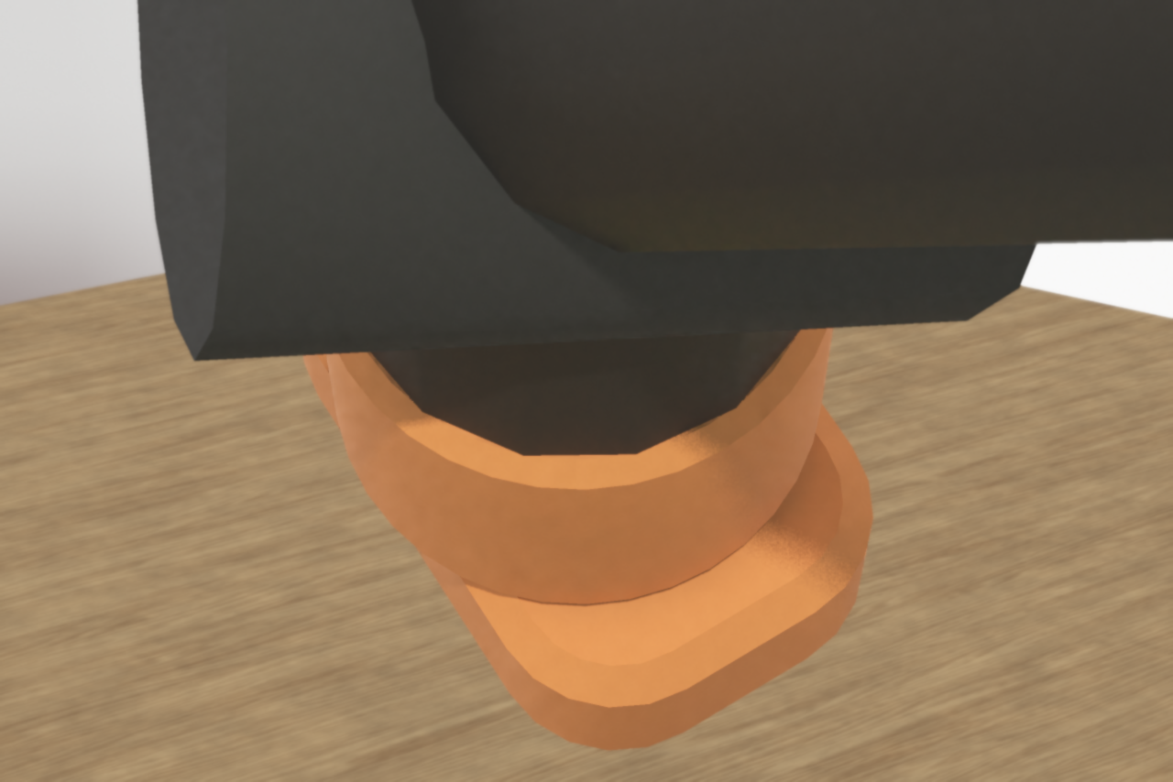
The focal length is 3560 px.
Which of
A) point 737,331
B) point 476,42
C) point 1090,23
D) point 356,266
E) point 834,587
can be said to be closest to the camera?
point 1090,23

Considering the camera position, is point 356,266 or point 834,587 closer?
point 356,266

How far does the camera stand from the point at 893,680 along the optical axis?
3628mm

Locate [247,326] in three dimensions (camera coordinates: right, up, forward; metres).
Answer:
(-0.036, 0.007, 0.384)

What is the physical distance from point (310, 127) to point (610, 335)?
0.058 metres

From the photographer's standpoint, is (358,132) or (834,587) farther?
(834,587)

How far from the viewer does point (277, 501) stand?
13.841ft

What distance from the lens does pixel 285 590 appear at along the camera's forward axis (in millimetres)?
3897

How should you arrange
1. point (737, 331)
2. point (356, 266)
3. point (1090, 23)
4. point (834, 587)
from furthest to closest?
1. point (834, 587)
2. point (737, 331)
3. point (356, 266)
4. point (1090, 23)

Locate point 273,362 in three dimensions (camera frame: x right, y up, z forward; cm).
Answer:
(-42.5, 3.9, 484.5)

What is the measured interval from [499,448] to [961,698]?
10.355 ft

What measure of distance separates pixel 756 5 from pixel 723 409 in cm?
18.2

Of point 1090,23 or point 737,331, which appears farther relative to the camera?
point 737,331

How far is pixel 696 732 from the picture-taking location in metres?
3.481

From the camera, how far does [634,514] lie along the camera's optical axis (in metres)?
0.473

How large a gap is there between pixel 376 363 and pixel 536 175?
11.0 centimetres

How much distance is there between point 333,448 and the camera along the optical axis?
14.565 feet

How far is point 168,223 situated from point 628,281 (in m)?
0.062

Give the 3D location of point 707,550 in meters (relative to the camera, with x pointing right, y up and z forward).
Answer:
(0.017, -0.022, 0.498)

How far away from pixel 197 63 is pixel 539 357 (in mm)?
68

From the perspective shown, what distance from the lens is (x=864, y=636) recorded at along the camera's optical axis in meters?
3.759

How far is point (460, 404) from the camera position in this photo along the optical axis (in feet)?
1.493

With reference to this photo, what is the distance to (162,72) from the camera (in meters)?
0.417
